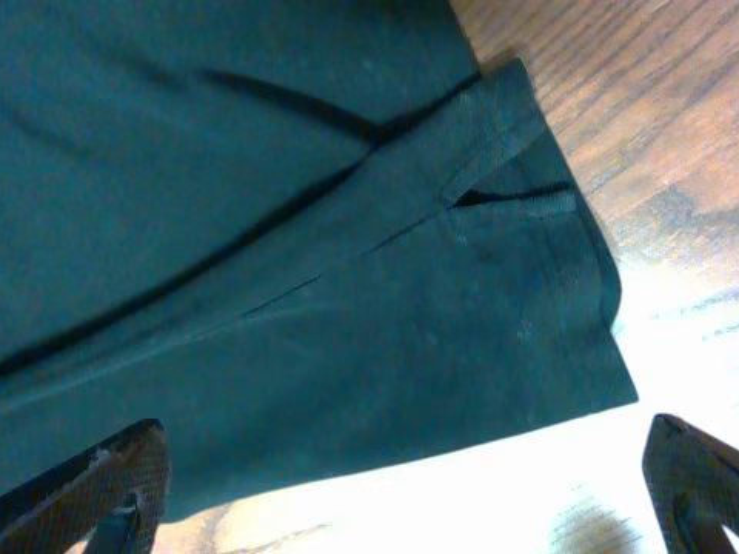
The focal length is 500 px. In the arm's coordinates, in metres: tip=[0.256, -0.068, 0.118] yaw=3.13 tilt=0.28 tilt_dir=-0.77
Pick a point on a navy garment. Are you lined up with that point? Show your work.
Navy garment: at (260, 246)
Where the gripper would land: (463, 285)
Offset right in the image ≈ -0.095 m
Offset up in the image ≈ 0.013 m
Image right, in the arm's axes = (cos(yaw), sin(yaw)) = (cos(3.13), sin(3.13)) = (-1.000, 0.012)
Image up, in the arm's axes = (-sin(yaw), cos(yaw)) = (-0.012, -1.000)
Move = offset right × image right + offset up × image up = -0.095 × (-1.000, 0.012) + 0.013 × (-0.012, -1.000) = (0.095, -0.014) m
Goal = tip + move = (0.256, -0.068) + (0.095, -0.014) = (0.351, -0.082) m
Distance to move = √(0.095² + (-0.014)²) = 0.096 m
Lined up (within 0.02 m)? 0.096 ≥ 0.02, so no
